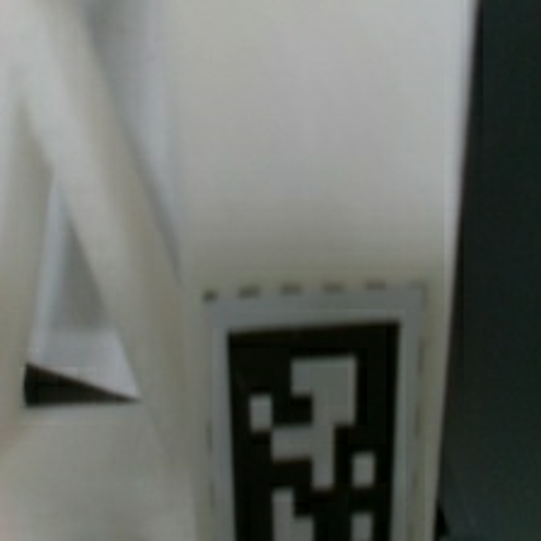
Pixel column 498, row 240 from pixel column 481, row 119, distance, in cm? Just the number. 1.4
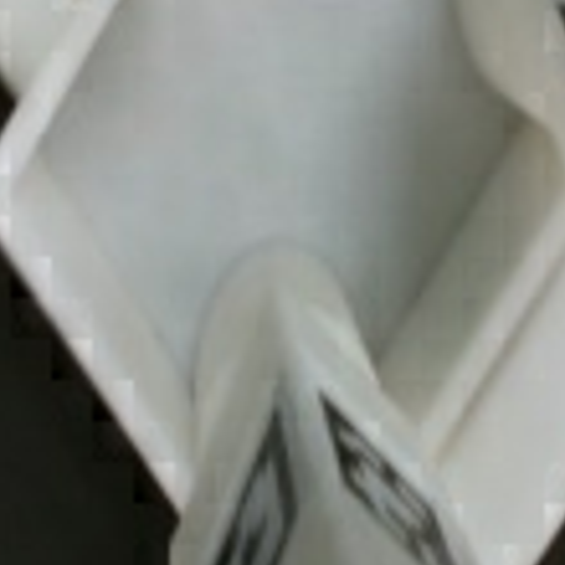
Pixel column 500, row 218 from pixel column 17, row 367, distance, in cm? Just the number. 9.3
